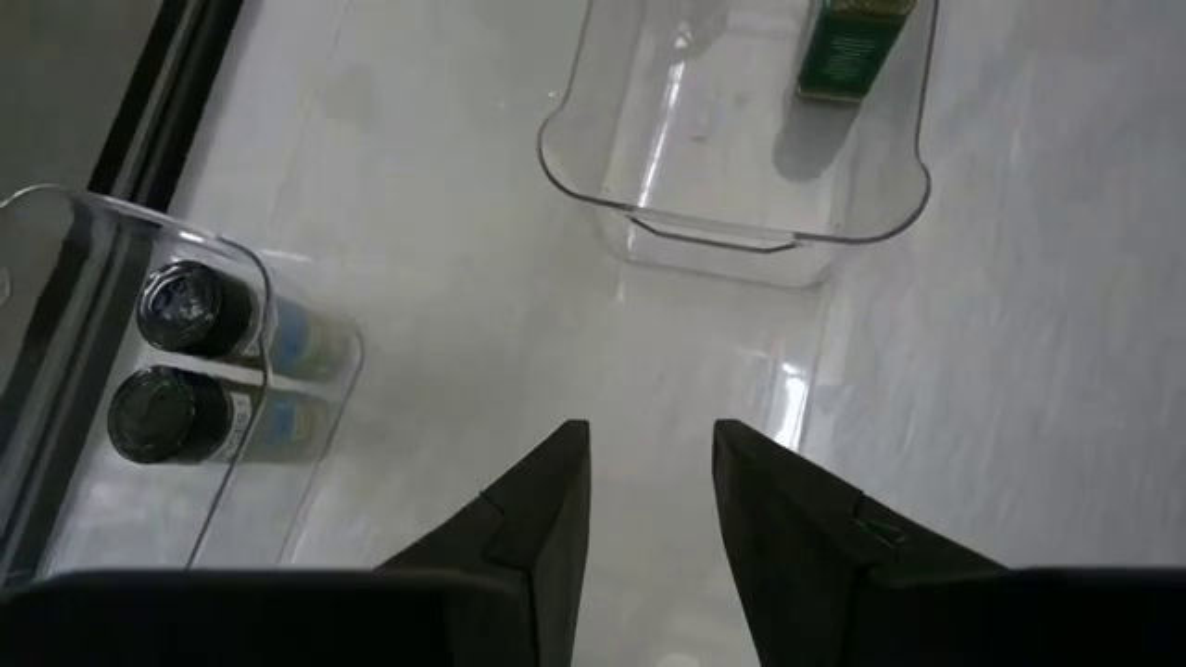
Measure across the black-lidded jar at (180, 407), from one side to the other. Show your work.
Actual span ≈ 4.1 cm
Opposite edges: (180, 371), (180, 462)
Span in pixels = 462 - 371 = 91 px
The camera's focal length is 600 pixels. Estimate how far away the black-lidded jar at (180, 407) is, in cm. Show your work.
Distance from the camera = focal length · actual span / span in pixels = 600 · 4.1 / 91 = 27.0 cm
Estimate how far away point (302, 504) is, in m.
0.36
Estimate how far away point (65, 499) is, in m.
0.38
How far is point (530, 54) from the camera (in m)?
0.40
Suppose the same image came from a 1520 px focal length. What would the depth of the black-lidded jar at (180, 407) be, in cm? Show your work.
Distance from the camera = focal length · actual span / span in pixels = 1520 · 4.1 / 91 = 68.5 cm
